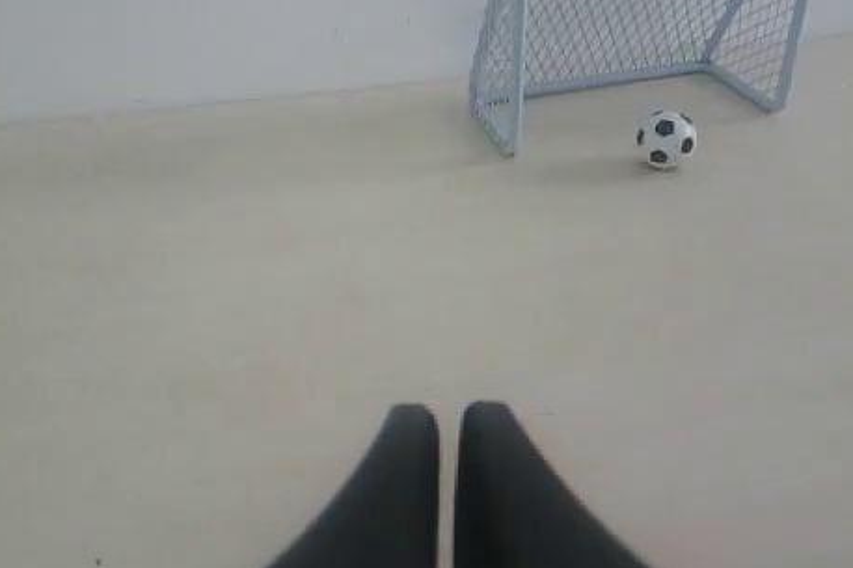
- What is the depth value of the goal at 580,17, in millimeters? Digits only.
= 651
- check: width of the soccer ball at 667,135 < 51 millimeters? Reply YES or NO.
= YES
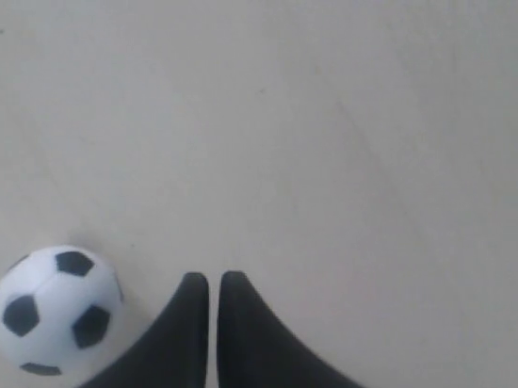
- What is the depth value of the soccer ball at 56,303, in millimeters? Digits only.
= 116
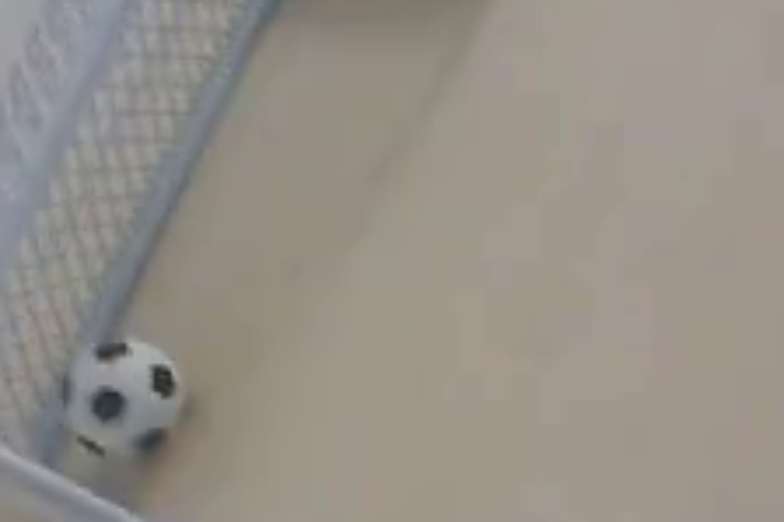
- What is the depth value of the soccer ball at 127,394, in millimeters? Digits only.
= 512
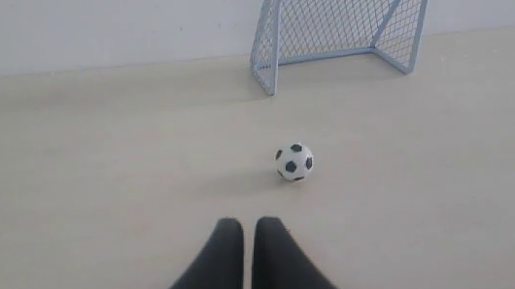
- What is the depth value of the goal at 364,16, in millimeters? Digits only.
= 665
